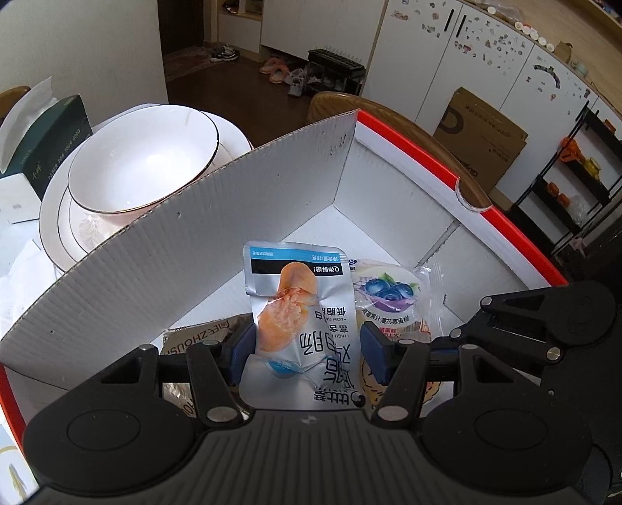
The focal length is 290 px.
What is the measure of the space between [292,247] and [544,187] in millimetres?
1646

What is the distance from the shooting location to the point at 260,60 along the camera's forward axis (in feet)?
6.50

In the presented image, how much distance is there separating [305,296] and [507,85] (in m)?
1.58

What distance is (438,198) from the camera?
18.0 cm

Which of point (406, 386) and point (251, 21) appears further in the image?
point (251, 21)

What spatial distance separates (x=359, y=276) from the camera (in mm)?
189

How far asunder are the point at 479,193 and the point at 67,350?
0.38 metres

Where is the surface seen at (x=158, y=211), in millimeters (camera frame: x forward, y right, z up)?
(120, -69, 22)

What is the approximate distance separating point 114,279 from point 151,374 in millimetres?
71

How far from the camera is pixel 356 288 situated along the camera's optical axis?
0.594 ft

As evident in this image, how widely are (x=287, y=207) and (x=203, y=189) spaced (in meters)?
0.09

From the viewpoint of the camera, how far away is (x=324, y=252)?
0.19 metres

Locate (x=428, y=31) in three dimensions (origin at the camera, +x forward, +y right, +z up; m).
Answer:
(1.085, 0.636, 1.205)

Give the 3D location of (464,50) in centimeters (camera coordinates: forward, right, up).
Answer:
(103.8, 79.9, 106.6)

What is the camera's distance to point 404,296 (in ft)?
0.58

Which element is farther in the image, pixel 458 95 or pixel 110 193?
pixel 458 95

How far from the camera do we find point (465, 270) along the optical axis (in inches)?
7.75

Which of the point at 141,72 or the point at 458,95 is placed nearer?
the point at 141,72

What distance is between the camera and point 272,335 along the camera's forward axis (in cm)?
14.6

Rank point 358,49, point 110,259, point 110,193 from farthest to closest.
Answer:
point 358,49 > point 110,193 > point 110,259

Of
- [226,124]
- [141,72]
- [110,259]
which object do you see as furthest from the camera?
[141,72]

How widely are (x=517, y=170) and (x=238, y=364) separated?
172.6 cm

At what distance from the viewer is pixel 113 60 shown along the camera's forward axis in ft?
2.10
